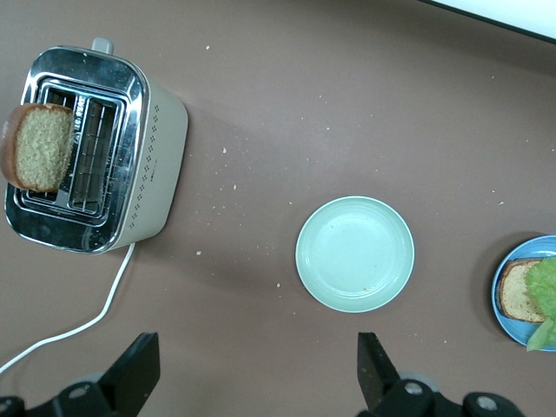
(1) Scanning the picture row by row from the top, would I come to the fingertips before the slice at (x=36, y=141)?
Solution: no
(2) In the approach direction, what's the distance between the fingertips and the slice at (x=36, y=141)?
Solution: 231 millimetres
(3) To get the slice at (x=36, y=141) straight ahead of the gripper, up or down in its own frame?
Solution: up
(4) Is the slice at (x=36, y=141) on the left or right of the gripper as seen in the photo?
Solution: left
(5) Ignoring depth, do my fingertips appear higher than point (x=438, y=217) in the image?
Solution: no
